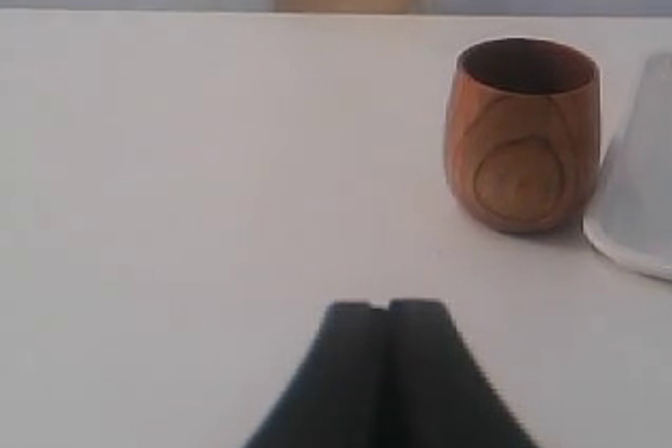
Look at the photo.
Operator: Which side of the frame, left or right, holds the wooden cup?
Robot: right
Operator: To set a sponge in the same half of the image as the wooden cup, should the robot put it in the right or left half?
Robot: right
